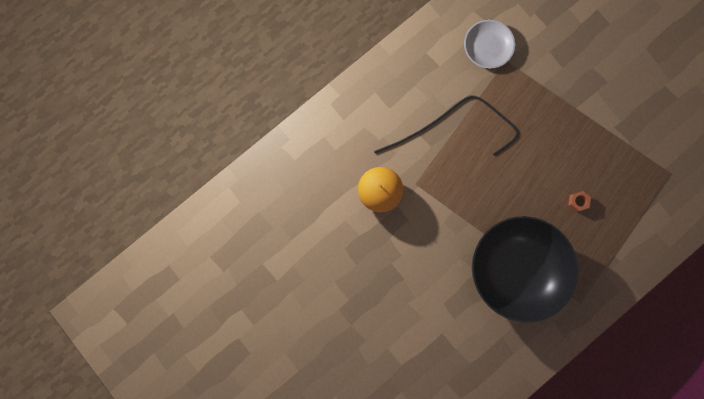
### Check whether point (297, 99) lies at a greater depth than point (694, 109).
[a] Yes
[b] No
a

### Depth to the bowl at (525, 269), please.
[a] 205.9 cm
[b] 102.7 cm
b

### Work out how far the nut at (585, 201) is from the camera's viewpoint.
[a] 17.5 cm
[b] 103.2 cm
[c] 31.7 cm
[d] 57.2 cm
b

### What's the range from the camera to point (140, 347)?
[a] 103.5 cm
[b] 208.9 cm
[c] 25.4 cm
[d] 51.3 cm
a

